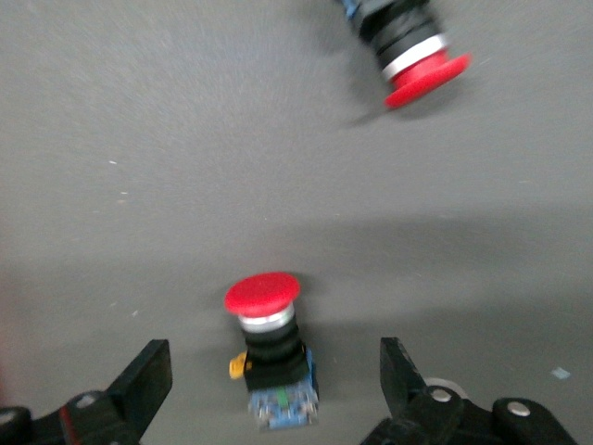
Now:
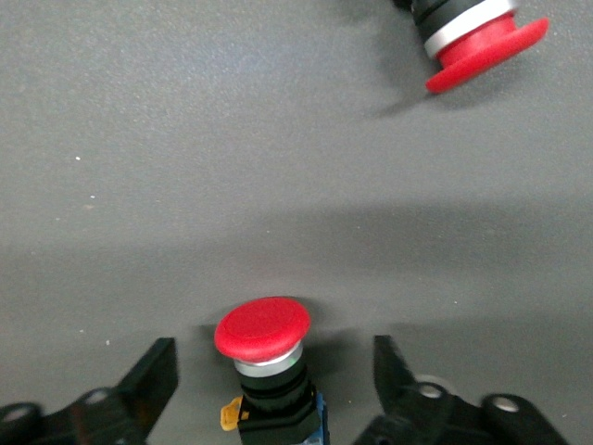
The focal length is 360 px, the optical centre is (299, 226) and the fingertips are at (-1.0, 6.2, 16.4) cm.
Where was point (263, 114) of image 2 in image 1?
[260, 125]
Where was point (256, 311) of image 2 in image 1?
[256, 282]
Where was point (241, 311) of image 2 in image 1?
[244, 282]
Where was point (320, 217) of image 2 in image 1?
[306, 207]
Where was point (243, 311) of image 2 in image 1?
[246, 282]
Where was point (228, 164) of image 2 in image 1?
[233, 165]
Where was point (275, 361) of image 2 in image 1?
[272, 319]
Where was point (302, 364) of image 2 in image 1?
[294, 323]
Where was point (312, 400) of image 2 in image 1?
[303, 353]
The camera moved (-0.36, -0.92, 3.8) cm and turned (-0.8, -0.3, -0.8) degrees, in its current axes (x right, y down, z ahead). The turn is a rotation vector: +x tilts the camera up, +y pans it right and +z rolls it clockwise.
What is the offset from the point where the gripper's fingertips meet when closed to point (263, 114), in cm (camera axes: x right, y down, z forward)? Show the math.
Same point in image 1: (260, 125)
Lens distortion: small
Without the rotation = (260, 125) rotated by (0.8, 0.3, 0.8) degrees = (263, 119)
Shift in y = 119 - 114 = 5 px, too small to triangulate
Depth by eye ≈ 14.5 cm
Right of the camera = (x - centre x) · depth / focal length = (263 - 299) · 14.5 / 360 = -1.4 cm
Down from the camera = (y - centre y) · depth / focal length = (114 - 226) · 14.5 / 360 = -4.5 cm
From the fingertips = (right, down, depth) - fingertips = (-1.4, -4.5, 14.5) - (-1.0, 6.2, 16.4) = (-0.4, -10.7, -1.9) cm
Is that point where the fingertips would close? no
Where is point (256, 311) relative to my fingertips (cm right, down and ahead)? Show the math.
Same point in image 1: (256, 282)
Lens distortion: small
Without the rotation = (256, 282) rotated by (0.8, 0.3, 0.8) degrees = (257, 276)
Shift in y = 276 - 311 = -35 px
Pixels from centre = 276 - 226 = 50 px
Depth = (focal length · move down - pixels from centre · move ahead) / shift = (360 · (-0.92) - 50 · 3.8) / (-35) = (-331.2 - 190) / (-35) = -521.2 / (-35) = 14.9 cm
Right of the camera = (x - centre x) · depth / focal length = (256 - 299) · 14.9 / 360 = -1.8 cm
Down from the camera = (y - centre y) · depth / focal length = (311 - 226) · 14.9 / 360 = 3.5 cm
From the fingertips = (right, down, depth) - fingertips = (-1.8, 3.5, 14.9) - (-1.0, 6.2, 16.4) = (-0.8, -2.7, -1.5) cm
Is that point where the fingertips would close? no
